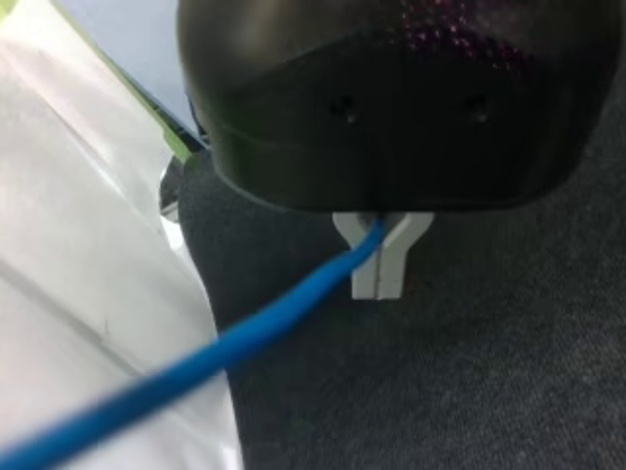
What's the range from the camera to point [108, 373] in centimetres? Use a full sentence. The camera is separated from point [108, 373] by 46.4 cm.
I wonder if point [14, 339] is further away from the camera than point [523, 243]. No.
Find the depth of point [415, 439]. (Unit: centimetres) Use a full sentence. In camera coordinates, point [415, 439] has a depth of 52.7 cm.
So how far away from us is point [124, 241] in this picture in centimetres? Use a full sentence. The camera is separated from point [124, 241] by 61.5 cm.
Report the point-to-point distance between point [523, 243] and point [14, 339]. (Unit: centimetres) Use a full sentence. Going straight from point [523, 243] to point [14, 339] covers 45.0 cm.
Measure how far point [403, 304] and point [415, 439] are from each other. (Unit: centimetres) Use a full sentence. A straight line from point [403, 304] to point [415, 439] would be 14.5 cm long.
